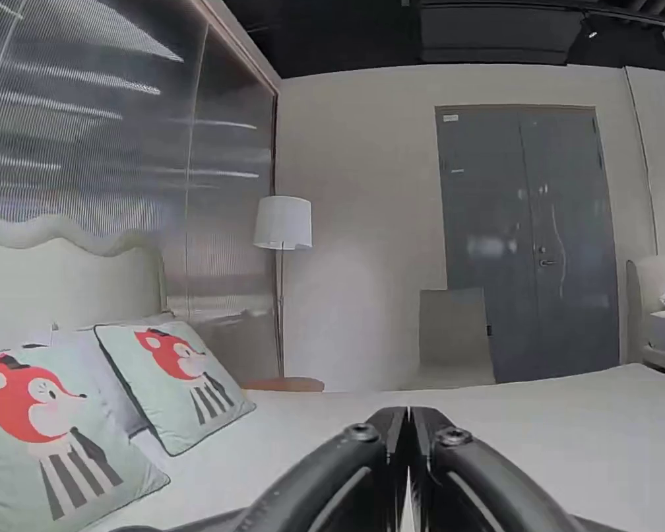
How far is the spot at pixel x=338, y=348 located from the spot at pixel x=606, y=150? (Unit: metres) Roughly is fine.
about 2.8 m

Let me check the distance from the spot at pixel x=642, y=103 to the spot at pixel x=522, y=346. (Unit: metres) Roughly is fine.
about 2.5 m

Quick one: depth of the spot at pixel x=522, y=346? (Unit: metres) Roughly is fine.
about 2.6 m

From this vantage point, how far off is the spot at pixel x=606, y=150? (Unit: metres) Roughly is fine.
about 2.5 m

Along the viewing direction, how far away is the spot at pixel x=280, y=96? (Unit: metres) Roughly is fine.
about 3.2 m

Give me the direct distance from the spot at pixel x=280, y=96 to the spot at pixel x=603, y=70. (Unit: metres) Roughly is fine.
about 3.0 m

